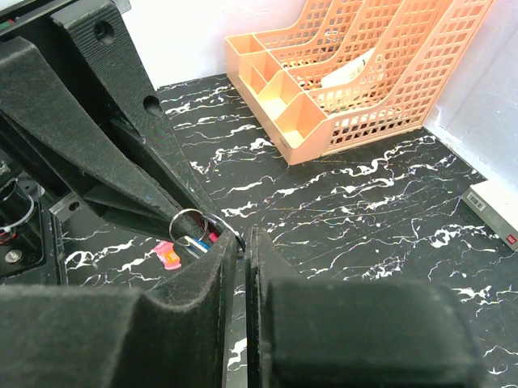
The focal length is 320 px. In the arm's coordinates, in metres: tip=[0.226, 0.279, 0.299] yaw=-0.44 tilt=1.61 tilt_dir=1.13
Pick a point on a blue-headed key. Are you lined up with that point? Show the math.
Blue-headed key: pixel (193, 241)
Going straight down, the gripper lands at: (238, 375)
Gap right in the image ≈ -0.023 m
Gap up in the image ≈ -0.002 m
Image right, in the arm's axes = (cos(yaw), sin(yaw)) = (cos(-0.44), sin(-0.44)) = (0.905, -0.426)
Image up, in the arm's axes = (-sin(yaw), cos(yaw)) = (0.426, 0.905)
Move = gap right × image right + gap up × image up = -0.023 × (0.905, -0.426) + (-0.002) × (0.426, 0.905) = (-0.022, 0.008) m
New position = tip + move = (0.226, 0.279) + (-0.022, 0.008) = (0.204, 0.287) m
Length of the move = √((-0.022)² + 0.008²) = 0.023 m
Lined up (within 0.02 m)? 0.023 ≥ 0.02, so no
